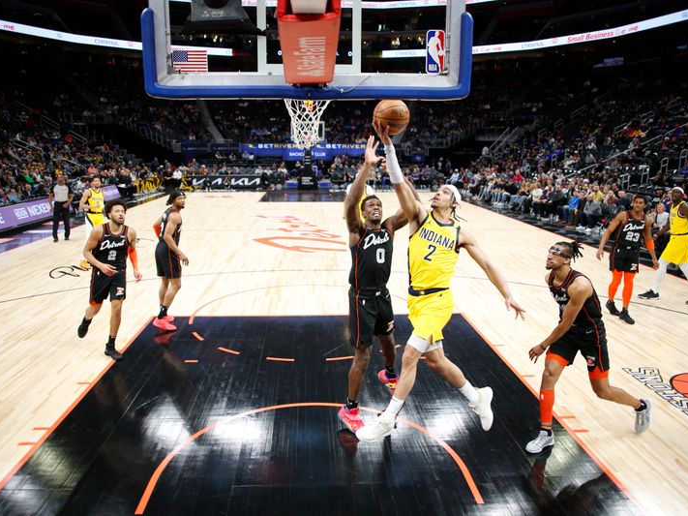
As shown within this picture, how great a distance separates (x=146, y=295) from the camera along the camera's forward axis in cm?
801

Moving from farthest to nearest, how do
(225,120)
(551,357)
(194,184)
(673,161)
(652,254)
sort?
(225,120)
(194,184)
(673,161)
(652,254)
(551,357)

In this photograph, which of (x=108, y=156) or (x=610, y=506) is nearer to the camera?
(x=610, y=506)

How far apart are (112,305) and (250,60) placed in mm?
3042

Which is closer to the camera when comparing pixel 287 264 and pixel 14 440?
pixel 14 440

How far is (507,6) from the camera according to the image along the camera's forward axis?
33989 mm

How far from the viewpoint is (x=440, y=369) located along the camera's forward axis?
13.0 ft

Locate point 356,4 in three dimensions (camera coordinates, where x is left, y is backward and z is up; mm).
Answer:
(-142, -5863, 2875)

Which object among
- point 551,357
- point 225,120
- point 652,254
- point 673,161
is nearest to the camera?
point 551,357

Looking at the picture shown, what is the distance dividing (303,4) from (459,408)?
4001 mm

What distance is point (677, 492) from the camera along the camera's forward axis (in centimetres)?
352

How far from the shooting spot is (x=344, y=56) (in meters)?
5.75

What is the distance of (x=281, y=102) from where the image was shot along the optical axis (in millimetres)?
38180

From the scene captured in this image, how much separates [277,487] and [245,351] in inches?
97.8

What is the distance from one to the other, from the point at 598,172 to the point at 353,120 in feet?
65.8

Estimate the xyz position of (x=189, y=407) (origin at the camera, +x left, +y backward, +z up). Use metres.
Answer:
(1.37, -4.56, -1.32)

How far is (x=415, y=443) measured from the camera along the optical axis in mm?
4045

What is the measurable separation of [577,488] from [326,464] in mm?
1724

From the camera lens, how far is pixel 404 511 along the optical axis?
328cm

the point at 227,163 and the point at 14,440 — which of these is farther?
the point at 227,163

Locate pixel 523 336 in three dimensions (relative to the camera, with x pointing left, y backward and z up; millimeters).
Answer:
(-2233, -6451, -973)

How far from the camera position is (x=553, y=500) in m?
3.42

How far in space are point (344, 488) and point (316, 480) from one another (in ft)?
0.66
